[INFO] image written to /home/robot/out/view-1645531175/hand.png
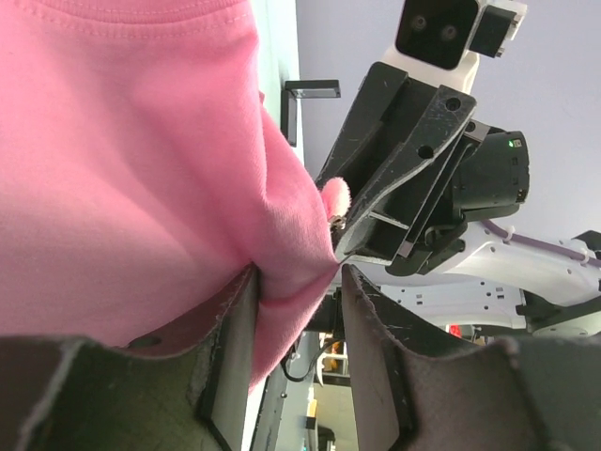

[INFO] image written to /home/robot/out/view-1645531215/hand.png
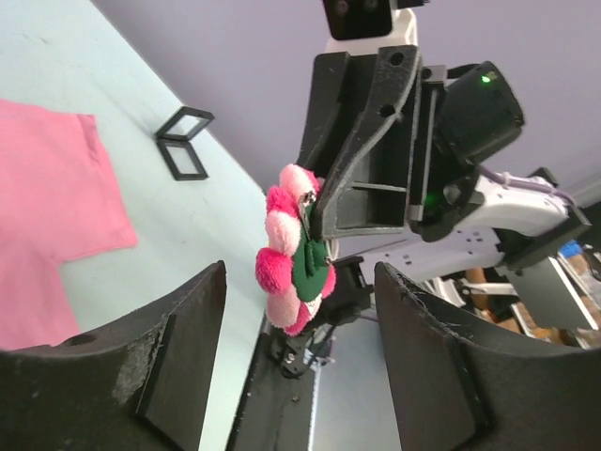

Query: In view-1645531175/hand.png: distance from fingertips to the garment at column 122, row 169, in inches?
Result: 3.0in
